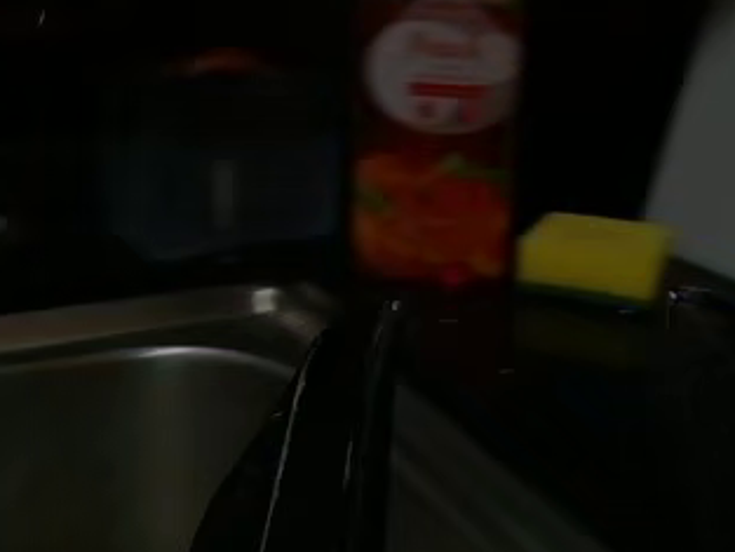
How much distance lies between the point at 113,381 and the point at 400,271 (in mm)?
155

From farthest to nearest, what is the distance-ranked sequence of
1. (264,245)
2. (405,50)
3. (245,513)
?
(264,245) → (405,50) → (245,513)

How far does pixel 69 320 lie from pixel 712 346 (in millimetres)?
455

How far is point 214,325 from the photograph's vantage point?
1.710 ft

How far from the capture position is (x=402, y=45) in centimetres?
47.4

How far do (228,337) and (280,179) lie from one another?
0.103 meters

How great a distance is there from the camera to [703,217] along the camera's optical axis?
0.568 m

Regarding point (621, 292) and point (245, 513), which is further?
point (621, 292)

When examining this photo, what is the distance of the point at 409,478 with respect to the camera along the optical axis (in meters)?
0.399

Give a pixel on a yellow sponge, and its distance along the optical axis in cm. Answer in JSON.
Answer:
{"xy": [590, 257], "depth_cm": 49.3}

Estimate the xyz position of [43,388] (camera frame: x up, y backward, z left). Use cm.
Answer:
(-5.4, -49.0, 15.7)

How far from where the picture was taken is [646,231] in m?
0.507

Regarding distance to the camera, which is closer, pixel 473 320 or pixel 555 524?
pixel 555 524

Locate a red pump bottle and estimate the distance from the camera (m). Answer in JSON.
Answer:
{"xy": [442, 104], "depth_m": 0.480}

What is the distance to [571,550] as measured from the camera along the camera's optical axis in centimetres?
32.7

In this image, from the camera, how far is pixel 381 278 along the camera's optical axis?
0.523m

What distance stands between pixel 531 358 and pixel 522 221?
135mm

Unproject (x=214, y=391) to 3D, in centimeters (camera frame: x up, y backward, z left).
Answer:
(-5.8, -50.2, 7.6)

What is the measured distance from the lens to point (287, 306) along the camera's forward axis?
52.5cm
